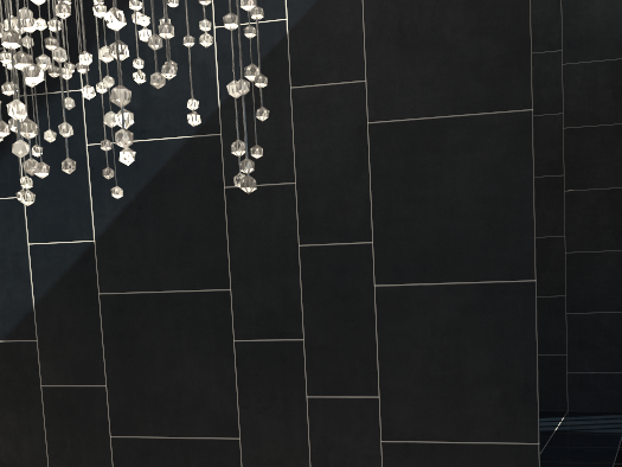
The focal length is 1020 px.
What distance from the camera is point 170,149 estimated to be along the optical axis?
3.87 metres

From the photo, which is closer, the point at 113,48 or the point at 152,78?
the point at 152,78

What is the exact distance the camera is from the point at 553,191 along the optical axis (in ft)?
11.1

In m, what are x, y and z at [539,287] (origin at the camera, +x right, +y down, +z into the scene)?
(0.77, 0.18, 3.41)

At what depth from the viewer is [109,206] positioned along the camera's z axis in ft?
13.0

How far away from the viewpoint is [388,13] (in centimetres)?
359

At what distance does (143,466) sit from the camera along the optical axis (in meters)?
3.93

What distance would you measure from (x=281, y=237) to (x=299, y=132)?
37 centimetres

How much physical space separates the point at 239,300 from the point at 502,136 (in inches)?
43.8

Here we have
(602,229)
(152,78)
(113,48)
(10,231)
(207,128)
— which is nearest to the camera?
(152,78)

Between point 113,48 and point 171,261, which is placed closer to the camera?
point 113,48

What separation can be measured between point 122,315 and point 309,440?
875 millimetres

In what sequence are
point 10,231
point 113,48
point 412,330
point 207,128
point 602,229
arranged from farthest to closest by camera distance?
point 10,231 → point 207,128 → point 412,330 → point 602,229 → point 113,48

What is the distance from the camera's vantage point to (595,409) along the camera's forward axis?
3339mm

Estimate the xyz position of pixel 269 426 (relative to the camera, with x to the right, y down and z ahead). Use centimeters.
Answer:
(-16, 71, 375)

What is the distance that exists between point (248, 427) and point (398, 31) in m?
1.50

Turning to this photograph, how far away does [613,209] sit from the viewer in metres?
3.33

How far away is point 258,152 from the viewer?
2976 millimetres

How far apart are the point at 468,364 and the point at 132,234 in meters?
1.37

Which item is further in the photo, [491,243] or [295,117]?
[295,117]

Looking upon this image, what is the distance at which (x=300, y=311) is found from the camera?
146 inches

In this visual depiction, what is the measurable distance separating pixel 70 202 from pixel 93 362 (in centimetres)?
62

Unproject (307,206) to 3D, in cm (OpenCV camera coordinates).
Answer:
(-1, -9, 369)
